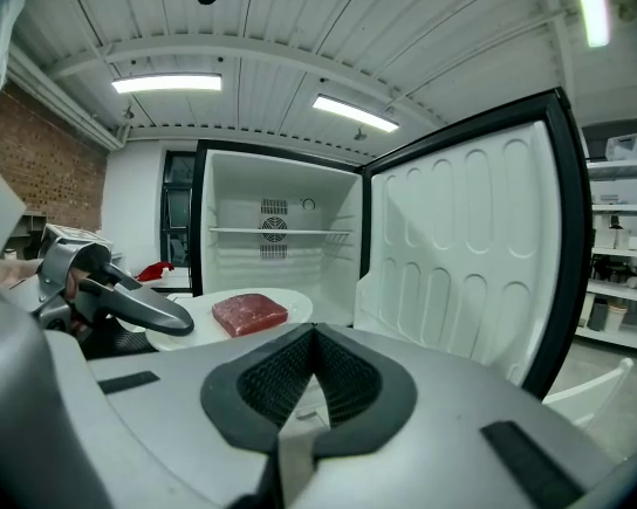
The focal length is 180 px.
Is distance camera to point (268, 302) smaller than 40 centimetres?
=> yes
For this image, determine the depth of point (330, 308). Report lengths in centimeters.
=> 56.8 centimetres
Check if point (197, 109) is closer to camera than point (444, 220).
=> no
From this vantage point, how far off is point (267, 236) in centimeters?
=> 56.0 centimetres
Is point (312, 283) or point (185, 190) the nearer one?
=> point (312, 283)
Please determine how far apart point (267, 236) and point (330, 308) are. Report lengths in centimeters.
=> 31.0 centimetres
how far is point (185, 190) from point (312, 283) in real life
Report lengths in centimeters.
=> 341.0 centimetres
